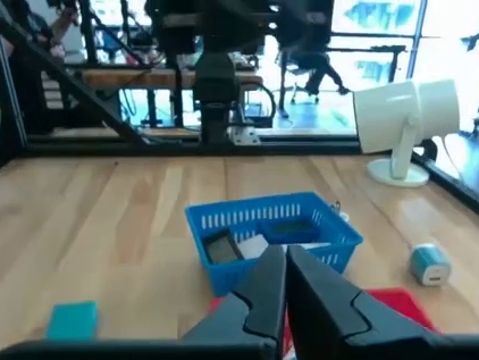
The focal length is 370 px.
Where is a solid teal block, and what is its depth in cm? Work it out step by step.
Position in the image: (73, 321)
Edge pixels: (50, 320), (97, 320)
Size in pixels = 97 − 50 = 47 px
Actual size ≈ 3.7 cm
Distance = focal length × actual size ÷ size in pixels = 370 × 3.7 ÷ 47 = 29.1 cm
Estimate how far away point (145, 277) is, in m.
0.377
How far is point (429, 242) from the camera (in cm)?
45.7
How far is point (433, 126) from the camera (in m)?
0.563
